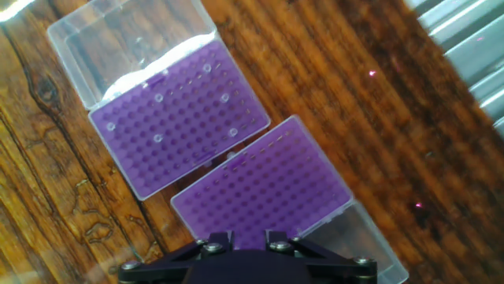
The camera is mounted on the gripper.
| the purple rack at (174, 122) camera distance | 28.3 centimeters |
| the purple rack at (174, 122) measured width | 8.0 centimeters |
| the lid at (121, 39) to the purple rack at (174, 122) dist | 10.7 centimeters |
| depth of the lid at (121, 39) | 32.7 centimeters |
